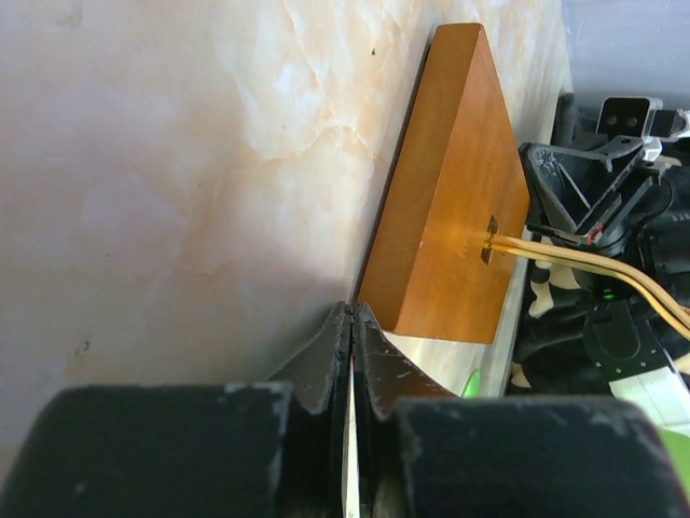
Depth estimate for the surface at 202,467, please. Approximately 30 mm.
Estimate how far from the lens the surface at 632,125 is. About 375 mm from the camera.
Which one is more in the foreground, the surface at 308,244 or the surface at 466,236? The surface at 308,244 is nearer.
